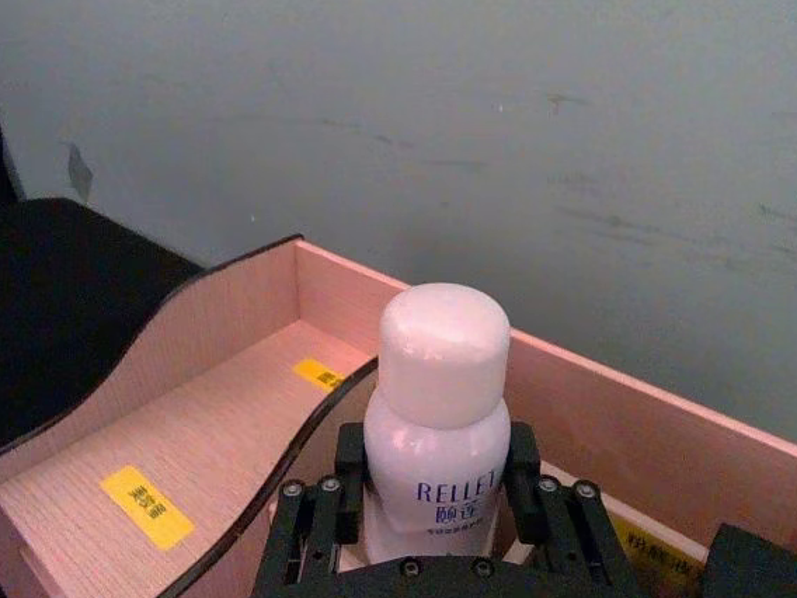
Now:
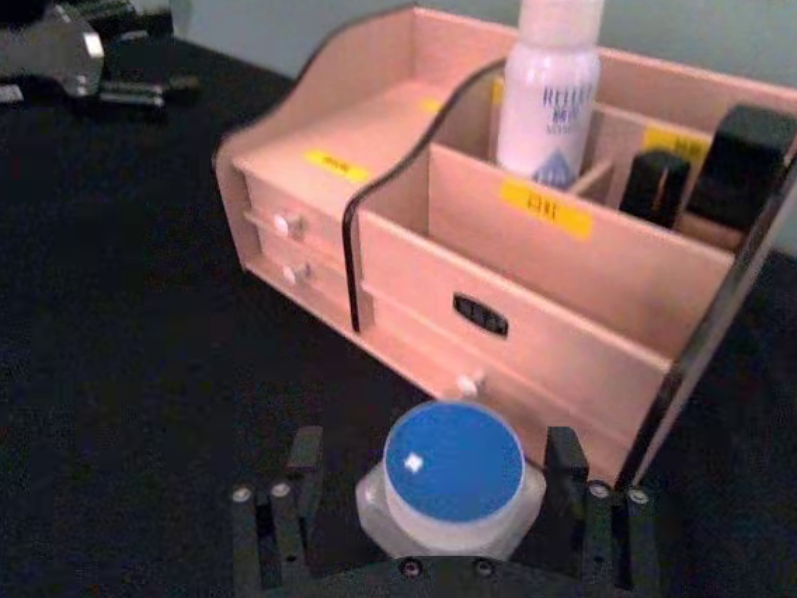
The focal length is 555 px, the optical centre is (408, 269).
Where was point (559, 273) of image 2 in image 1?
out of view
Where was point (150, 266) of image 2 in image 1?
out of view
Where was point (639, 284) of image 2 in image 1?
out of view
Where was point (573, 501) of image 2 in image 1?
on the gripper
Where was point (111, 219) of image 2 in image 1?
out of view
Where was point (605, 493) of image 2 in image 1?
on the gripper
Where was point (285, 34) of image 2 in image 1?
[183, 221]
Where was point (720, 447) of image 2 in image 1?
out of view
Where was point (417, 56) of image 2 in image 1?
[302, 294]
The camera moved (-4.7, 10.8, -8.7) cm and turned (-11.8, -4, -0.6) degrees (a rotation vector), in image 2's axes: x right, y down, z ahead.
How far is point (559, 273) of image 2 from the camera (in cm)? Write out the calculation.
Match in image 1: out of view, so can't triangulate
Depth by eye ≈ 28.2 cm
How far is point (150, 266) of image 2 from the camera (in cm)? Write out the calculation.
Match in image 1: out of view, so can't triangulate
Depth by eye ≈ 39.1 cm
